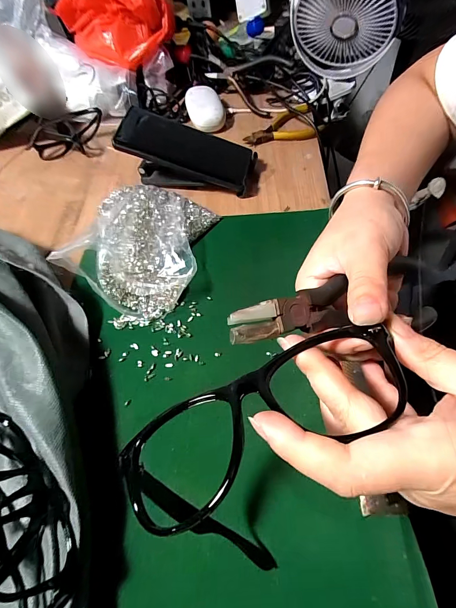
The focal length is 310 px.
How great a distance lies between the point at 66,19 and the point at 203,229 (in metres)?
0.507

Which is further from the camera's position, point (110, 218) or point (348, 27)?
point (348, 27)

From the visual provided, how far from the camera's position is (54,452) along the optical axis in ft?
0.777

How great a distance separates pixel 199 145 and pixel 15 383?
0.347 meters

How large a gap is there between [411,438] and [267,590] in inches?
7.58

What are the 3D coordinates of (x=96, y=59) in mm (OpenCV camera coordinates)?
(-211, -402, 532)

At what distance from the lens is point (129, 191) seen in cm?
38.7

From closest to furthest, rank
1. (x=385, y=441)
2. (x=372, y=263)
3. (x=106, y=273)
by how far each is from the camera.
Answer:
(x=385, y=441) < (x=372, y=263) < (x=106, y=273)

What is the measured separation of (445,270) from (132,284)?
1.293 metres

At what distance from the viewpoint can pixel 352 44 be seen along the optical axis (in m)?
0.475

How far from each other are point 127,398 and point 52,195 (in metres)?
0.329

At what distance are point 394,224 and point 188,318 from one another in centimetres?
21.7

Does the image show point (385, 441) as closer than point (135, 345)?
Yes

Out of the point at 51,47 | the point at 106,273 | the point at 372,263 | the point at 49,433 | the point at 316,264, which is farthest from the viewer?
the point at 51,47

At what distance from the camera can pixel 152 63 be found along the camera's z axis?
20.57 inches

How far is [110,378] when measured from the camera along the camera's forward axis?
310mm

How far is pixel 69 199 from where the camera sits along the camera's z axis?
0.455 metres

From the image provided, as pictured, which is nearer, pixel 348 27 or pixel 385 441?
pixel 385 441

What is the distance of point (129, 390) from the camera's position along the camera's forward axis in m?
0.300

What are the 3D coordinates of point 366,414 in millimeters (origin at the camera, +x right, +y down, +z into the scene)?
(59, 47, 125)

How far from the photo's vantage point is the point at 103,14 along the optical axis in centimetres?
50.3

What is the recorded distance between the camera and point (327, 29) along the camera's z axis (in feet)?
1.522

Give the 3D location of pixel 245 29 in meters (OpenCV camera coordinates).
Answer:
(0.035, -0.491, 0.553)
